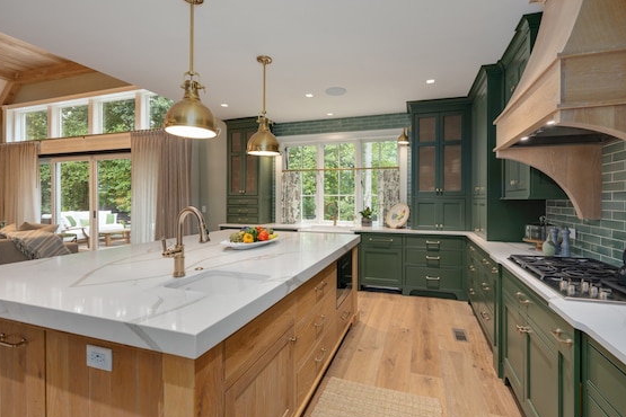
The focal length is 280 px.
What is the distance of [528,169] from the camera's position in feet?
6.94

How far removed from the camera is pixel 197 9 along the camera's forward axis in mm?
2071

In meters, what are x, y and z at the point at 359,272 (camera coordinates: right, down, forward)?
(0.69, 0.91, 4.08)

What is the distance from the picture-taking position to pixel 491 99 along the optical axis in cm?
281

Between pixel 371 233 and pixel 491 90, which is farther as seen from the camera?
pixel 371 233

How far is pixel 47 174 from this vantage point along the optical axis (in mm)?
6585

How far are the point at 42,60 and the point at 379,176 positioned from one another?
693 centimetres

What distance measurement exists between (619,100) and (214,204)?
5.28 meters

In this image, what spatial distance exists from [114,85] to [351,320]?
6.37 meters

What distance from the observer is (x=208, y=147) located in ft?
17.6

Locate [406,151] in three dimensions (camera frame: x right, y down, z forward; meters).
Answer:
(1.46, -0.88, 4.28)

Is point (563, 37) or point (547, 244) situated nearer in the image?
point (563, 37)

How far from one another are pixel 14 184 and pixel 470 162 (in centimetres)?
914

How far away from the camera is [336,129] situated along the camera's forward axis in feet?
15.5

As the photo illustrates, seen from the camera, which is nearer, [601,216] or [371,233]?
[601,216]

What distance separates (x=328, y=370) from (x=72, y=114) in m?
7.41

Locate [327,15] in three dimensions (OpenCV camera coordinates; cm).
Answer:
(12, -143, 207)

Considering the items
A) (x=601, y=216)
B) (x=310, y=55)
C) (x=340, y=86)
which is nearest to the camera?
(x=601, y=216)

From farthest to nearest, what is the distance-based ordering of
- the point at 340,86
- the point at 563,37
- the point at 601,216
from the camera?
the point at 340,86 → the point at 601,216 → the point at 563,37

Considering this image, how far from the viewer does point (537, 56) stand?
1.43m

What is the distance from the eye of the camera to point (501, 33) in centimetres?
221

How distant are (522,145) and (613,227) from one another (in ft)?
2.38

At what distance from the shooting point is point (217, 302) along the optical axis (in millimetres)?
1030
